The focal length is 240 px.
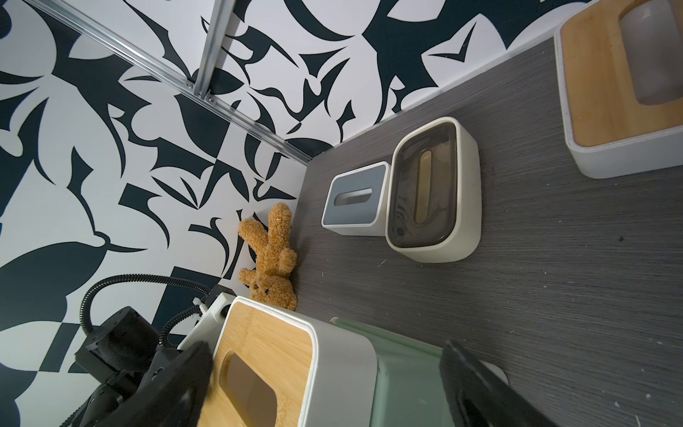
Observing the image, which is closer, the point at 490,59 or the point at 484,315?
the point at 484,315

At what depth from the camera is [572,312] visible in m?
0.24

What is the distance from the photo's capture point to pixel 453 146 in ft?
1.11

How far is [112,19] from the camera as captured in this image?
0.57 metres

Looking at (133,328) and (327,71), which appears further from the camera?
(327,71)

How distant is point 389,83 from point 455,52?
5.45 inches

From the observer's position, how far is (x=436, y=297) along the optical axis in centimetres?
35.4

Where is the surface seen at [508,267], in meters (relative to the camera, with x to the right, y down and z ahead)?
(0.223, 0.060, 0.296)

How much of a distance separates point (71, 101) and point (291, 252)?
2.073 ft

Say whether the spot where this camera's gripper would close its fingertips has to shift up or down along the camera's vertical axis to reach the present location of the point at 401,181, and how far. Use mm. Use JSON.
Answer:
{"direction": "up", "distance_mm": 104}

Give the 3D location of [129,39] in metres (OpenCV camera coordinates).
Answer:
(-0.513, -0.423, 0.615)

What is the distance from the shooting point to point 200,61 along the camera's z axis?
624 mm

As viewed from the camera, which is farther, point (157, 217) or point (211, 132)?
point (211, 132)

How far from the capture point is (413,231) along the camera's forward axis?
343mm

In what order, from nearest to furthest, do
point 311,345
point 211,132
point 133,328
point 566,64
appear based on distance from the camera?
1. point 311,345
2. point 566,64
3. point 133,328
4. point 211,132

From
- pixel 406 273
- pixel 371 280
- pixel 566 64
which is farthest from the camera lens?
pixel 371 280

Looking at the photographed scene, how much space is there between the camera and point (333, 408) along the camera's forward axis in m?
0.14

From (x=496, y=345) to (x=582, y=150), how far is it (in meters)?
0.21

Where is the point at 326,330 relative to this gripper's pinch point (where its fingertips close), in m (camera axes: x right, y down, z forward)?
(-0.002, 0.020, 0.063)

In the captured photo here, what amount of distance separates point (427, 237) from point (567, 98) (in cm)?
20.0

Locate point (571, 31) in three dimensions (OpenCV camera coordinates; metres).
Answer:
(0.275, -0.195, 0.271)

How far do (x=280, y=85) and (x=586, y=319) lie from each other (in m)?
0.69

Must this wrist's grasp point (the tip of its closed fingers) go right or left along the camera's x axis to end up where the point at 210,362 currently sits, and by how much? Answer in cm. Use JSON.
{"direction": "left", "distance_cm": 4.7}

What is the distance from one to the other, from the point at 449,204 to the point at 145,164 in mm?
751

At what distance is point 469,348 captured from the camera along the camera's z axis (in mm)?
300

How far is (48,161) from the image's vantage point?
0.54m

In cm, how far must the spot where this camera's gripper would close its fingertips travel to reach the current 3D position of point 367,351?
8.2
